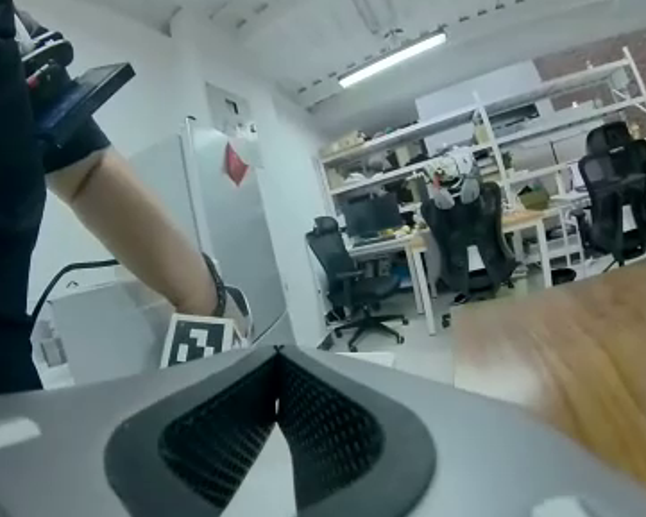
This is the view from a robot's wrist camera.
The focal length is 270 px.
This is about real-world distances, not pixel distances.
The distance of the spot at <494, 303> from the spot at <292, 156> is about 8 feet.
The distance of the spot at <491, 174> from the spot at <466, 4> is about 6 feet.
The distance of the spot at <358, 104> from the spot at <310, 181> is about 4 feet.
The estimated depth of the spot at <292, 156> from the camera is 9 feet.
